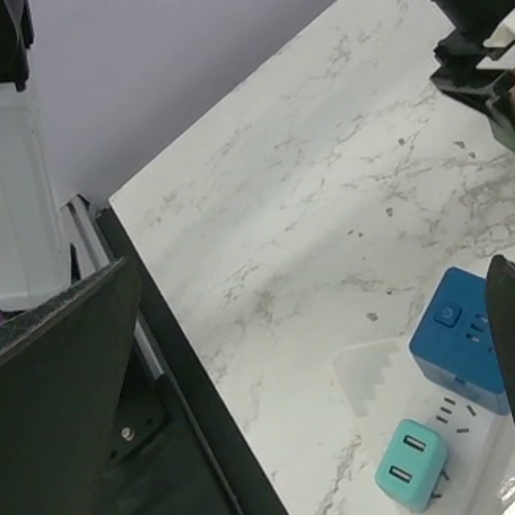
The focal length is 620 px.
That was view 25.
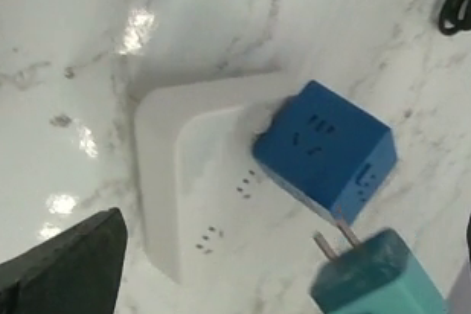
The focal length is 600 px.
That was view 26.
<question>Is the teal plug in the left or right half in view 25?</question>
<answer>right</answer>
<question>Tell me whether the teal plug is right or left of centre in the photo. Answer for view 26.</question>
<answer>right</answer>
